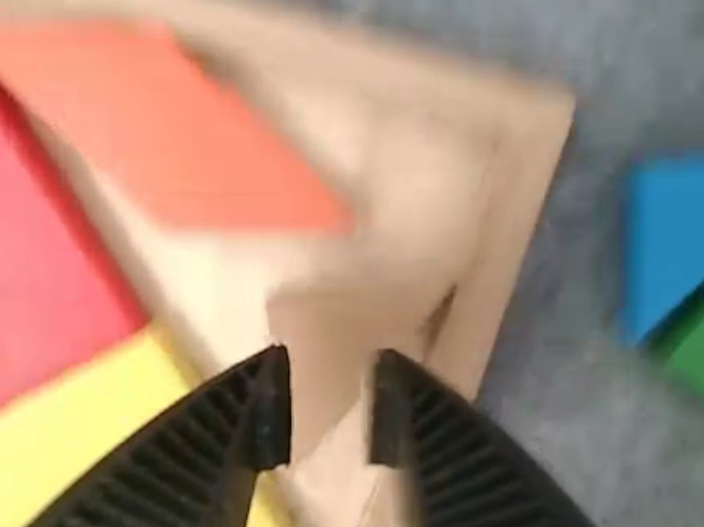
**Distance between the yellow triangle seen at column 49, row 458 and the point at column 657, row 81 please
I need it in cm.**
13.7

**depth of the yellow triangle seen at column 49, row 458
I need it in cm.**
14.5

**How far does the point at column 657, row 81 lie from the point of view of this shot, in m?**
0.146

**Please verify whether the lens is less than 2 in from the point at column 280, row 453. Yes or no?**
no

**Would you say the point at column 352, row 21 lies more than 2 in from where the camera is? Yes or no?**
yes

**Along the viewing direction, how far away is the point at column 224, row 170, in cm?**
14.2

